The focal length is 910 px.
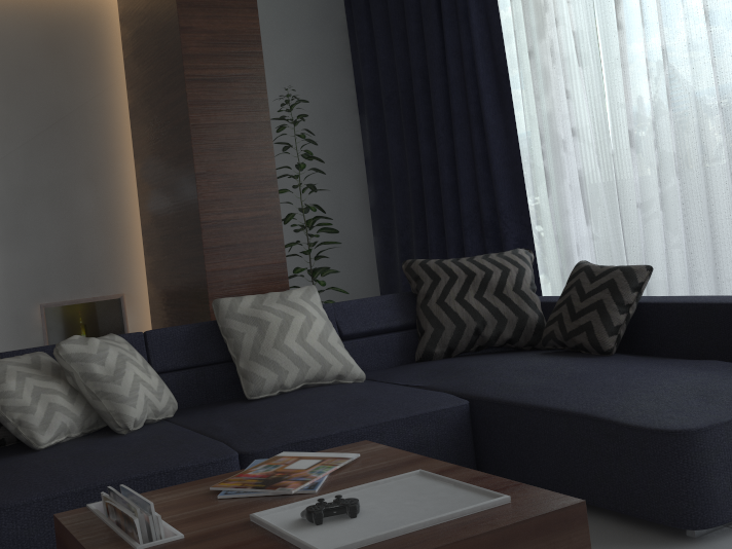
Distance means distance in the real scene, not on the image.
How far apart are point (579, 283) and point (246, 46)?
219 cm

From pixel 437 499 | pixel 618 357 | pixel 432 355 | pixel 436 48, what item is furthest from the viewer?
pixel 436 48

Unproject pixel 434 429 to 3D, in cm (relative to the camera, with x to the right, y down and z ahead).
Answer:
(22, 49, 298)

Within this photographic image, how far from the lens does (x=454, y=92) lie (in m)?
5.25

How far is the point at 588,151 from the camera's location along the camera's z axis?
4560 millimetres

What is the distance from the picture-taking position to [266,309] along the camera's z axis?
3.52 m

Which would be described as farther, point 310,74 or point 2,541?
point 310,74

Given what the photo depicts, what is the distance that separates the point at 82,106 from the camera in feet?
17.8

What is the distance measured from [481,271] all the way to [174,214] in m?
1.83

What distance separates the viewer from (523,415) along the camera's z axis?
2884mm

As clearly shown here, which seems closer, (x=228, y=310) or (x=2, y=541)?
(x=2, y=541)

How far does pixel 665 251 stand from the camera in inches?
166

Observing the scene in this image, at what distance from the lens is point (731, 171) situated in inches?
150

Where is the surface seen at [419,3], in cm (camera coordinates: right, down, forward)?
(34, -168, 552)

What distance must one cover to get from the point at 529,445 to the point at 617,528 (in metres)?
0.39

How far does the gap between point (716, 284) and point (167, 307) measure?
2.91 metres

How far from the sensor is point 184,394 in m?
3.48

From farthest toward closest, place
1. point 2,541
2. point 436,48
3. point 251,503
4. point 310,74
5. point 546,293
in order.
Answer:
point 310,74 > point 436,48 > point 546,293 > point 2,541 > point 251,503

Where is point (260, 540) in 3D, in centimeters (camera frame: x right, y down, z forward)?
(-19, 48, 169)

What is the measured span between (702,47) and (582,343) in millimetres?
1450

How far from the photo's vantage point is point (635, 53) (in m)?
4.20

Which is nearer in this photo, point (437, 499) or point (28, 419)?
point (437, 499)

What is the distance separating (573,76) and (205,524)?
3393 mm
